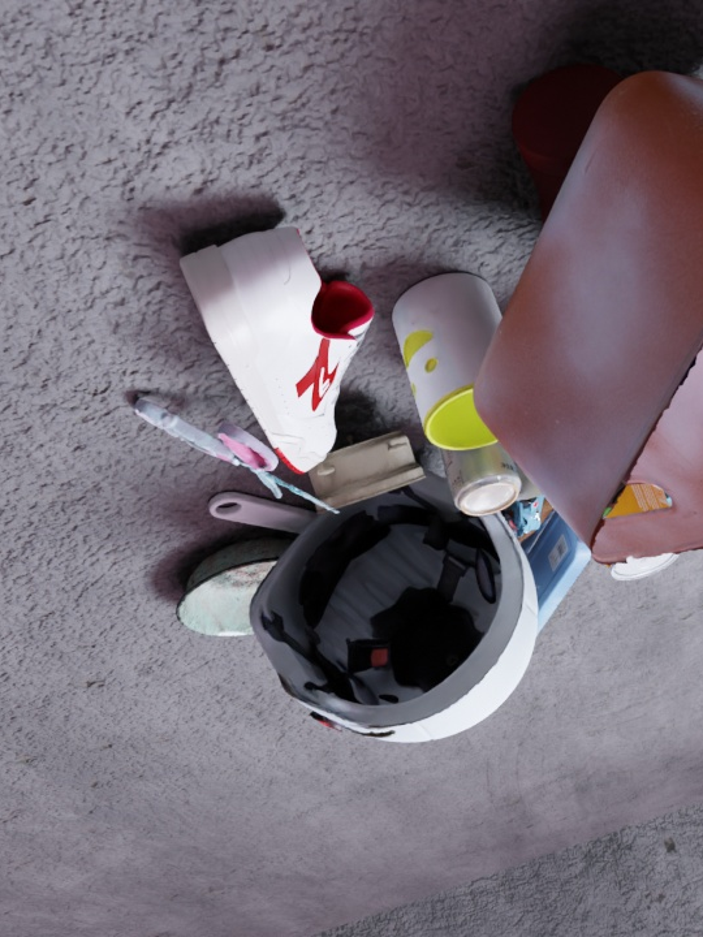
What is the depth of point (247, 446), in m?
0.893
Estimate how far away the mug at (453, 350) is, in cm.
88.6
